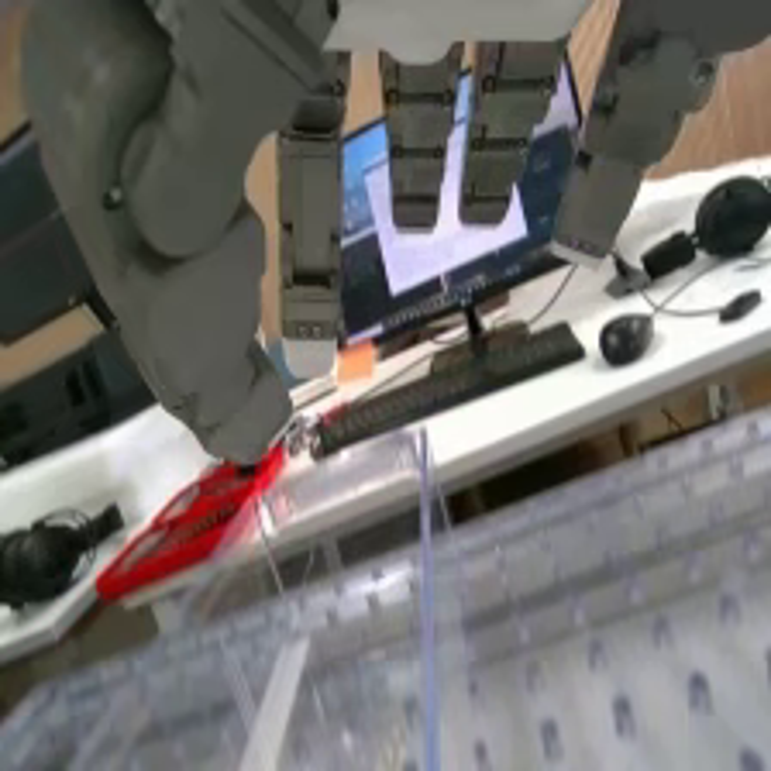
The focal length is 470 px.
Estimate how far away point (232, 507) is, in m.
0.696
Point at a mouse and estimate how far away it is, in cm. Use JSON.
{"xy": [624, 339], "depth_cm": 60.2}
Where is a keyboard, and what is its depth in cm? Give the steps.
Position in the image: (493, 366)
Edge pixels: (320, 428), (571, 334)
Span in the image = √((571 − 320)² + (428 − 334)²) = 268 px
Physical span ≈ 45.5 cm
Distance from the camera = focal length × physical span / span in the image = 470 × 45.5 / 268 = 79.8 cm
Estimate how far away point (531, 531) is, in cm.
26.2
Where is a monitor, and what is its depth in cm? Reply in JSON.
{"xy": [394, 283], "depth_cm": 94.0}
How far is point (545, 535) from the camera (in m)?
0.255
